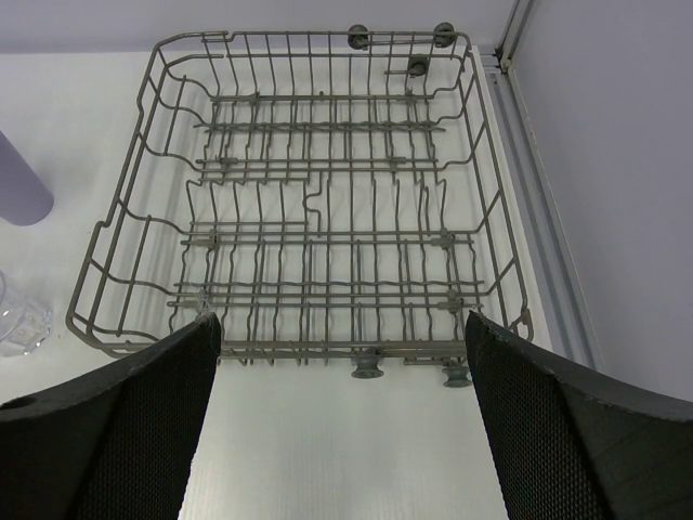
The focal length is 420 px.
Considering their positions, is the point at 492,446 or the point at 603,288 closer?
the point at 492,446

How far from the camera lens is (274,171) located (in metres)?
0.579

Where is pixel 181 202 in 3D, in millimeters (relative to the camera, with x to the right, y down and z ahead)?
(-217, -78, 561)

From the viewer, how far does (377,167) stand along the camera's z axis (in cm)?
58.3

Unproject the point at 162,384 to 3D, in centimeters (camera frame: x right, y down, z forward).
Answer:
(-4.4, 3.0, 10.3)

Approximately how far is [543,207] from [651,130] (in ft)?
0.588

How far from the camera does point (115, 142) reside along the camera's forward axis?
609 millimetres

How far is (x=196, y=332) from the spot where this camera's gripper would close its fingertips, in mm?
48

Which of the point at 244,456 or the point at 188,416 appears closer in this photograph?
the point at 188,416

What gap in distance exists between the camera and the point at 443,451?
1.380ft

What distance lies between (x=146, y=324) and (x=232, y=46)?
480mm

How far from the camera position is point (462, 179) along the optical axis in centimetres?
57.4

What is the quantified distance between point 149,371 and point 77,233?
21.18 inches

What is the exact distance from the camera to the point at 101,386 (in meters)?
0.084

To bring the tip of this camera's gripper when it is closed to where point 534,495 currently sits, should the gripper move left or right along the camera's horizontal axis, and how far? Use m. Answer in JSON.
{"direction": "right", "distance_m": 0.044}

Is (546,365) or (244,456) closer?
(546,365)

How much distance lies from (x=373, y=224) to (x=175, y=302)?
0.831 ft

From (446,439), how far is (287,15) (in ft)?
2.152

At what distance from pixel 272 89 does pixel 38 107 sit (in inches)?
14.16

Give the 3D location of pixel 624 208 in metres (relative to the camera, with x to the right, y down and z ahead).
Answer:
(0.304, -0.057, 0.455)

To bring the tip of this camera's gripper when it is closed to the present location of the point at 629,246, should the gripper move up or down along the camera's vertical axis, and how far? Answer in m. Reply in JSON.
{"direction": "up", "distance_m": 0.036}

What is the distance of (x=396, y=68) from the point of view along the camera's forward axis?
66.4 centimetres

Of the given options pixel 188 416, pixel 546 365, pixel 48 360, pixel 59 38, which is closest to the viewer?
pixel 546 365

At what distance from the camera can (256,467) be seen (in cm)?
41.4

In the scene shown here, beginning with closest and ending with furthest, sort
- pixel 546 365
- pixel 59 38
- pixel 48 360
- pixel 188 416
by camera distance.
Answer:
1. pixel 546 365
2. pixel 188 416
3. pixel 48 360
4. pixel 59 38

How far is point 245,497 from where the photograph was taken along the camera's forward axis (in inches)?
15.86

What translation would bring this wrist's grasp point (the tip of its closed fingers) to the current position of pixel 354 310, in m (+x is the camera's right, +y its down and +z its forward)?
(0.013, 0.036, 0.337)
